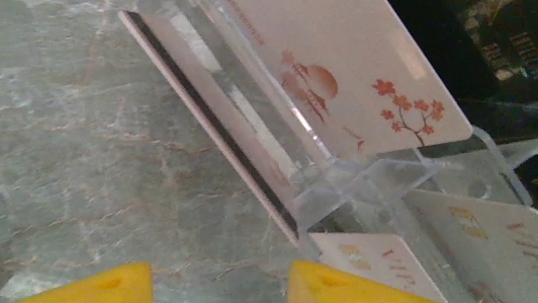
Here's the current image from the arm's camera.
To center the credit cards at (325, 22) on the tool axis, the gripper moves 0.029 metres to the right and 0.051 metres up.
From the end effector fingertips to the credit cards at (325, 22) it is 0.073 metres.
